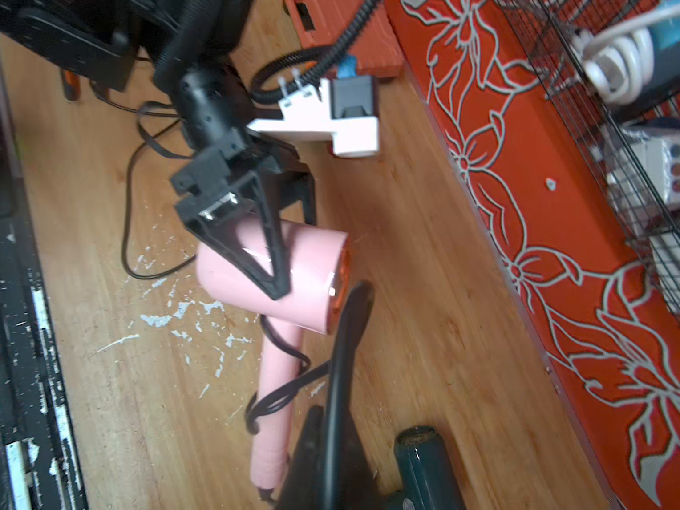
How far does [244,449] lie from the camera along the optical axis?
0.40 metres

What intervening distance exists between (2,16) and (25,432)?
40.8cm

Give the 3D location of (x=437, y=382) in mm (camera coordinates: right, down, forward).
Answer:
(161, 196, 505)

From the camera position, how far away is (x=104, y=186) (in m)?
0.43

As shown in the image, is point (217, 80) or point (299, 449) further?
point (217, 80)

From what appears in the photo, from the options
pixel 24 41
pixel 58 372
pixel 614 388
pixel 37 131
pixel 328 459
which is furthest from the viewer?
pixel 614 388

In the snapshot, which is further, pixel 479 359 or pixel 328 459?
pixel 479 359

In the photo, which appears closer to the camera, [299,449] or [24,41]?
[299,449]

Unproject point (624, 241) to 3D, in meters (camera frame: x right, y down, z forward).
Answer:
(0.410, -0.019, 0.447)

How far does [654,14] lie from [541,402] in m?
0.54

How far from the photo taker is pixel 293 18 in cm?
56.9

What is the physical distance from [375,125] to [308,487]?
0.645 feet

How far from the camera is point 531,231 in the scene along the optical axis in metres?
0.56

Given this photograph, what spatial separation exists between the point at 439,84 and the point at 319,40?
27.2cm

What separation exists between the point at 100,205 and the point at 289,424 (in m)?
0.40

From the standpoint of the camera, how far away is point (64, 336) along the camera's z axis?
14.63 inches

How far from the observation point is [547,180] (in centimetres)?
51.5

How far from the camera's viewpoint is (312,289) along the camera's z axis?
0.686 feet

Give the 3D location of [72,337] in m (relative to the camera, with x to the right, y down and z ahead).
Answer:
(-0.345, 0.099, 0.374)

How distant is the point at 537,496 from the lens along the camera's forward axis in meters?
0.51

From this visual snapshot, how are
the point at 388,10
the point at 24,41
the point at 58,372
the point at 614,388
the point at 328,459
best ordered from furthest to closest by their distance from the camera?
the point at 388,10 → the point at 614,388 → the point at 58,372 → the point at 24,41 → the point at 328,459

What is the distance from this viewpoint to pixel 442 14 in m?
0.59

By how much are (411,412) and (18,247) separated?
600mm
